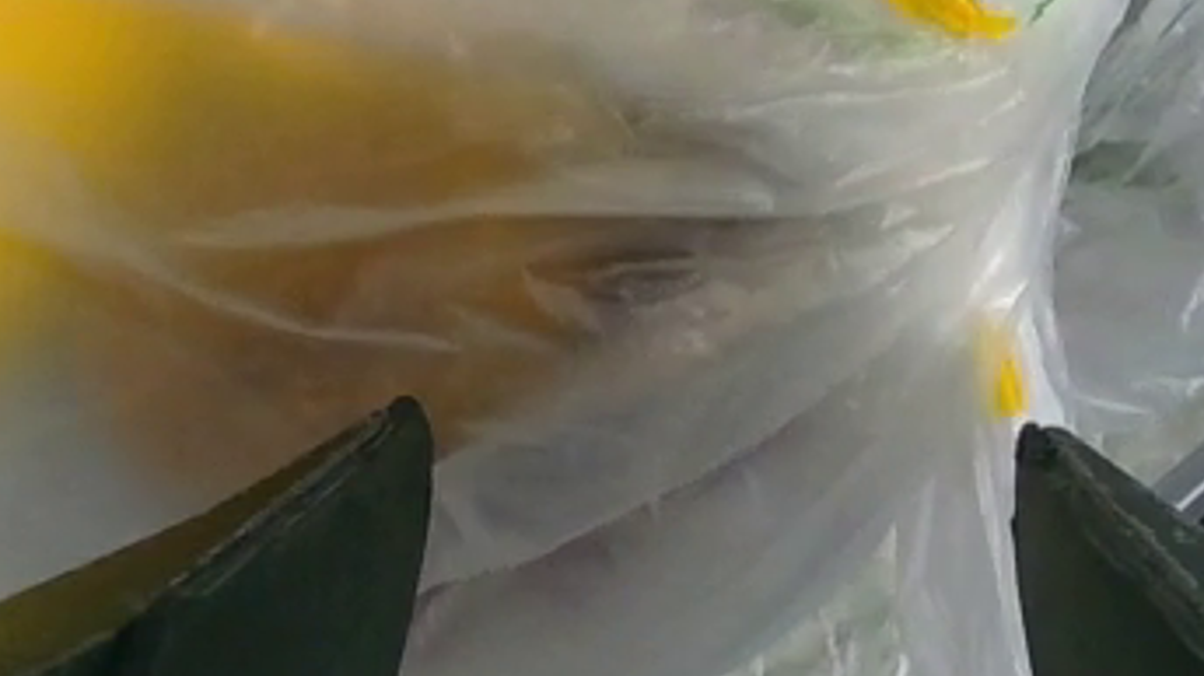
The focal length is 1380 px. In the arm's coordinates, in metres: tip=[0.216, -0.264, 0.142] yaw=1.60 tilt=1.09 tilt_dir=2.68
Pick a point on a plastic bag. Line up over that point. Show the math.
Plastic bag: at (509, 33)
Spot straight below the gripper: (717, 448)
Offset right in the picture ~ -0.024 m
Offset up in the picture ~ 0.043 m
Picture right, in the arm's axes = (cos(yaw), sin(yaw)) = (cos(1.60), sin(1.60)) = (-0.029, 1.000)
Picture up, in the arm's axes = (-sin(yaw), cos(yaw)) = (-1.000, -0.029)
Move = offset right * picture right + offset up * picture up = -0.024 * (-0.029, 1.000) + 0.043 * (-1.000, -0.029) = (-0.042, -0.025) m
Goal = tip + move = (0.216, -0.264) + (-0.042, -0.025) = (0.174, -0.289) m
Length of the move = sqrt((-0.042)**2 + (-0.025)**2) = 0.049 m
Lined up before moving (within 0.02 m)? 0.049 >= 0.02, so no
